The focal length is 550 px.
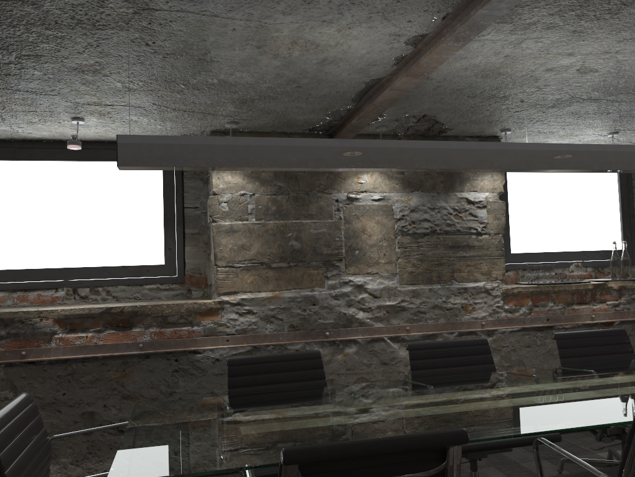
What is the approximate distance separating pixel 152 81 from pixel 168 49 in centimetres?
40

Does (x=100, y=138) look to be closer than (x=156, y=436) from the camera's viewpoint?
No

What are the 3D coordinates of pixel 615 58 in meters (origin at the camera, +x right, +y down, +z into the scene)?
(1.35, -0.81, 2.48)

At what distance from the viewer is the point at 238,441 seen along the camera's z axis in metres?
1.76

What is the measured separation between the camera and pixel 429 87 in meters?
2.81

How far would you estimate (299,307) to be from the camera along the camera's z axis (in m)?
3.56

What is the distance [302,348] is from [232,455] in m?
1.93

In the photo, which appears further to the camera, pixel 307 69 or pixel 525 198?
pixel 525 198

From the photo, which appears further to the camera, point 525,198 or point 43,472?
point 525,198

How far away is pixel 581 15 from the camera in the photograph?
6.71 feet

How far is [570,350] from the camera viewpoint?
3.08 metres

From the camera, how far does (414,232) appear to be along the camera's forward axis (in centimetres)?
377

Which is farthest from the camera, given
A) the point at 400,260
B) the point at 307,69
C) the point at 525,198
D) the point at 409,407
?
the point at 525,198

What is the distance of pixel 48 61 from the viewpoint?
2.30 metres

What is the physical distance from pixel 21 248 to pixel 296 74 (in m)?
2.24

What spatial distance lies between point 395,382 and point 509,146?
116 cm

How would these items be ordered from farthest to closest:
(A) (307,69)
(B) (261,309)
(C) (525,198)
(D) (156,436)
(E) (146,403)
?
1. (C) (525,198)
2. (B) (261,309)
3. (A) (307,69)
4. (E) (146,403)
5. (D) (156,436)

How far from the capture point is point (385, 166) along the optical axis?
2.13 meters

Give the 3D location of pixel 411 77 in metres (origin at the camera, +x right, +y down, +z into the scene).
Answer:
(0.41, -0.70, 2.38)

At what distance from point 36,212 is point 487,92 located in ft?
9.47

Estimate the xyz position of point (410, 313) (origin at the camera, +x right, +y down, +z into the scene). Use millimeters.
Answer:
(630, 512, 3735)

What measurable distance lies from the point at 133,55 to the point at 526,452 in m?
3.30

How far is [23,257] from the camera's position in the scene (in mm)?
3567
